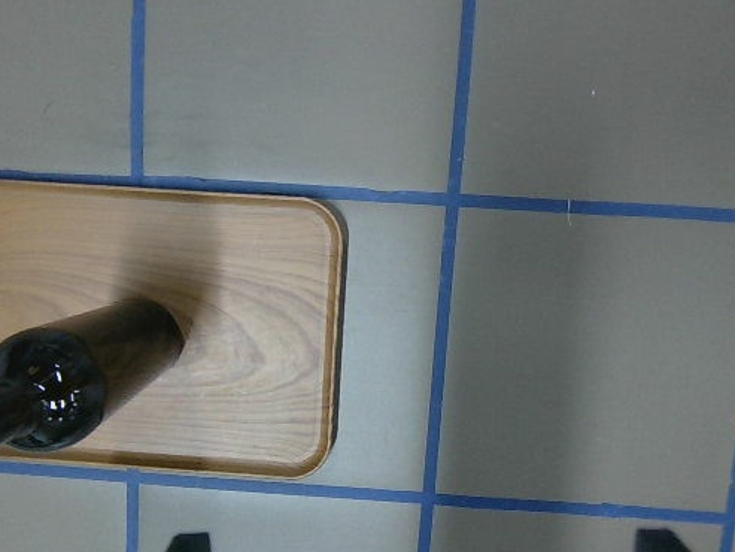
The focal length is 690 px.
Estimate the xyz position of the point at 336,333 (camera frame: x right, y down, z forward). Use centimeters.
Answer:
(-2.5, 4.5, 54.1)

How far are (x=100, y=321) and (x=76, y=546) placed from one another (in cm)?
24.3

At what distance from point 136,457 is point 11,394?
0.764 feet

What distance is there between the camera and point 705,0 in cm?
50.1

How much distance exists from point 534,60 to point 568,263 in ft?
0.50

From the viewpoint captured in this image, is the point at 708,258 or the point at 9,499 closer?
the point at 708,258

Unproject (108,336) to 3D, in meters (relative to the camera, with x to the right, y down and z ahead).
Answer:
(-0.163, 0.038, 0.431)

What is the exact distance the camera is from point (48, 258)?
1.781ft

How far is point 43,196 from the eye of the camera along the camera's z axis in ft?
1.76

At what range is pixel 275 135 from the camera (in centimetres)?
52.6

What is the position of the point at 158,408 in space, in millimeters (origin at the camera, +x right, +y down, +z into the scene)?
(-169, 107, 555)

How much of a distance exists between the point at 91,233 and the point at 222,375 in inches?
5.93

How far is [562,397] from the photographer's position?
1.775 ft

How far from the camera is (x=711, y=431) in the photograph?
53.9cm

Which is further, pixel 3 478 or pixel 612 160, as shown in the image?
pixel 3 478

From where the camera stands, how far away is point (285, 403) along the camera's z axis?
0.55 m

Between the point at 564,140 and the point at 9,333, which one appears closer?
the point at 564,140

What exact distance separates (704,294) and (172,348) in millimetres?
408

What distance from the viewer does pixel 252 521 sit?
56.3 cm

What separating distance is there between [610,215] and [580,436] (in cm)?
17.5

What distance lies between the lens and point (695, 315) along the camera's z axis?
0.53 meters
